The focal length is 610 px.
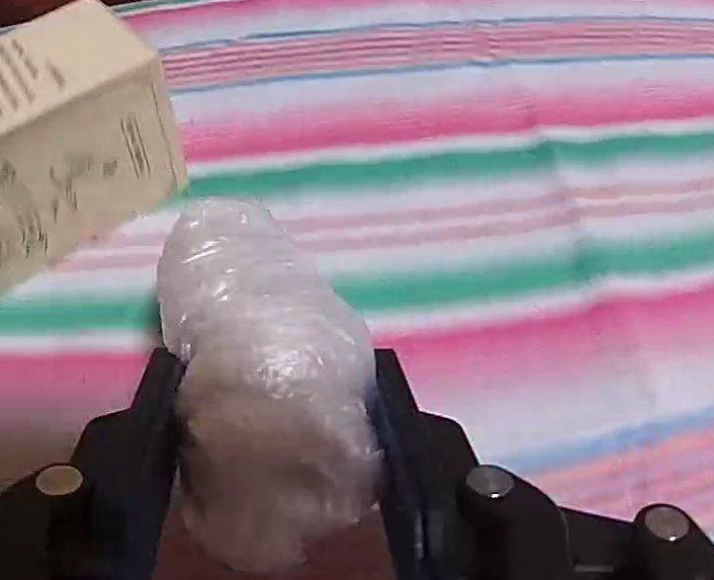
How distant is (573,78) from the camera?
215mm

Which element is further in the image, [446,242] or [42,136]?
[446,242]

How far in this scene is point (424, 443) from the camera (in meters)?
0.10

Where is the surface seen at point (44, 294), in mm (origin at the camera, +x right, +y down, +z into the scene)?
(-88, 3, 156)

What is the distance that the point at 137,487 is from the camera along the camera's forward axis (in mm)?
79

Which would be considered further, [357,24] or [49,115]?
[357,24]

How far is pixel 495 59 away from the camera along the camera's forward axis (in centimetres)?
22.1

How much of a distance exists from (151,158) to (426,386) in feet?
0.32

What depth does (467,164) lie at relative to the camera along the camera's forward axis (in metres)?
0.19

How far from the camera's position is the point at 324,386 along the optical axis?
0.333ft

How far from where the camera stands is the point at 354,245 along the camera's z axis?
17.0cm

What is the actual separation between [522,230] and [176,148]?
0.10 meters

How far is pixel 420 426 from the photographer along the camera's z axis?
0.324 feet

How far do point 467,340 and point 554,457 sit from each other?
0.124 ft

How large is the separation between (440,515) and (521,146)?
143 millimetres

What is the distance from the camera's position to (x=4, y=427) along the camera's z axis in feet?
0.43

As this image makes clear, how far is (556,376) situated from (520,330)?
1.6cm

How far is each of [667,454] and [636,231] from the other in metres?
0.07

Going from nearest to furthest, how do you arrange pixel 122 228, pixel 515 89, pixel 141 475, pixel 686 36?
pixel 141 475 < pixel 122 228 < pixel 515 89 < pixel 686 36

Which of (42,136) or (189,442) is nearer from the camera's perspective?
(189,442)

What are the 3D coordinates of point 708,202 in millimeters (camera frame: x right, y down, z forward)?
(119, -25, 178)

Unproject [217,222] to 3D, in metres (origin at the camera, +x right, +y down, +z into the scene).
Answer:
(-0.029, -0.014, 0.123)

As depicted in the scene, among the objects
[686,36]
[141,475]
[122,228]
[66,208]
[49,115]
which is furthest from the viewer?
[686,36]
